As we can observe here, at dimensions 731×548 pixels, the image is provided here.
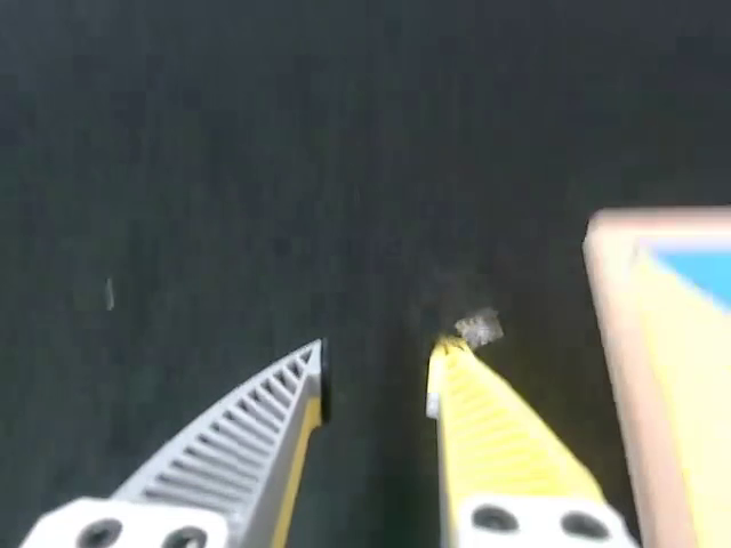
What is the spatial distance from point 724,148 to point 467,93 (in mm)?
90

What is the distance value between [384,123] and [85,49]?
12.7 centimetres

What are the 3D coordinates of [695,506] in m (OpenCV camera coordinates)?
(0.088, 0.062, 0.133)

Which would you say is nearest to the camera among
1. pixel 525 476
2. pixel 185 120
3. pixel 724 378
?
pixel 525 476

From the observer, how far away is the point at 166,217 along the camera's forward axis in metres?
0.18

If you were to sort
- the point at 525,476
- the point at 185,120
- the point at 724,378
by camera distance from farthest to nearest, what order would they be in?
the point at 185,120, the point at 724,378, the point at 525,476

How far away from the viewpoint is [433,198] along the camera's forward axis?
17.8 cm

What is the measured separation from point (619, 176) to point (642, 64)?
0.05m

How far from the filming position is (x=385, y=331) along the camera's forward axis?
0.531 ft

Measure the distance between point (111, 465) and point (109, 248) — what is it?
69 mm

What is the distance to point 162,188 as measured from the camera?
0.18m

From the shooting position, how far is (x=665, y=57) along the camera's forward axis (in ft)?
0.64

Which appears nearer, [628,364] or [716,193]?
[628,364]

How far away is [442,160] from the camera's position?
0.602 feet

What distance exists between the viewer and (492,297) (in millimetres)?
164

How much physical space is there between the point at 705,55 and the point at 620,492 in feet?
0.53

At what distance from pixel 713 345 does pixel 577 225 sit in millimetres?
52

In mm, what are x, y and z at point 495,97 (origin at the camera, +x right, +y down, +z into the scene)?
(52, -63, 193)

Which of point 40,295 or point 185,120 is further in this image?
point 185,120

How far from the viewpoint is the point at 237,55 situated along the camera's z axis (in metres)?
0.20

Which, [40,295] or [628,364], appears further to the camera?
[40,295]

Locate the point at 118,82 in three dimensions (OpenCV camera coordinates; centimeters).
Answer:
(-9.1, -7.2, 20.3)

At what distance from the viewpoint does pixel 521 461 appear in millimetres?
86
